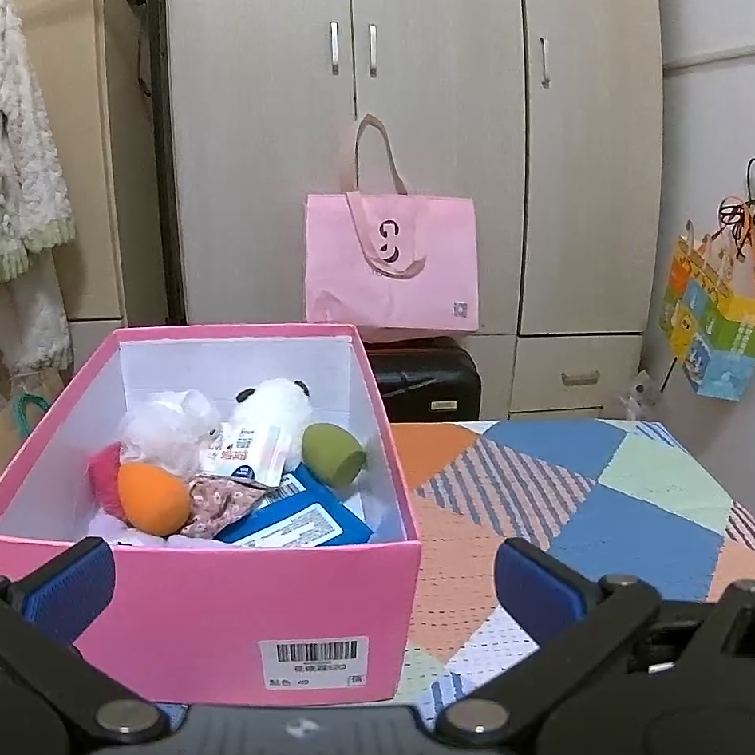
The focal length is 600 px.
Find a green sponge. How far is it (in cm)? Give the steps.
Pixel: (333, 453)
Endpoints: (304, 433), (358, 474)
Span in the image = √((358 − 304)² + (474 − 433)²) = 68 px
Real span ≈ 4.8 cm
Depth = focal length × real span ÷ span in the image = 600 × 4.8 ÷ 68 = 42.4 cm
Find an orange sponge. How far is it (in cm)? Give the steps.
Pixel: (156, 500)
Endpoints: (120, 500), (190, 500)
Span in the image = 190 − 120 = 70 px
Real span ≈ 4.3 cm
Depth = focal length × real span ÷ span in the image = 600 × 4.3 ÷ 70 = 36.9 cm
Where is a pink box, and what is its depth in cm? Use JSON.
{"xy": [182, 630], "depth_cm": 25.1}
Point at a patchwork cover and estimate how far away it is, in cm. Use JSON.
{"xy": [612, 496], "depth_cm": 43.9}
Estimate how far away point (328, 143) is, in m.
1.06
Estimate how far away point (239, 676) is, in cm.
26.7
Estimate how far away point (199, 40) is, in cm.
96.9
